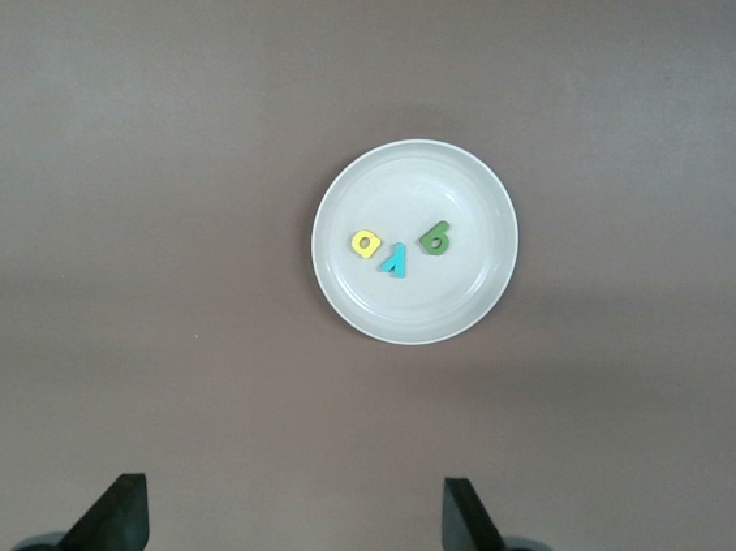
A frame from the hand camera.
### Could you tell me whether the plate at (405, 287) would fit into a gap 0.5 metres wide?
yes

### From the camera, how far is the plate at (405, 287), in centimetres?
51.3 centimetres

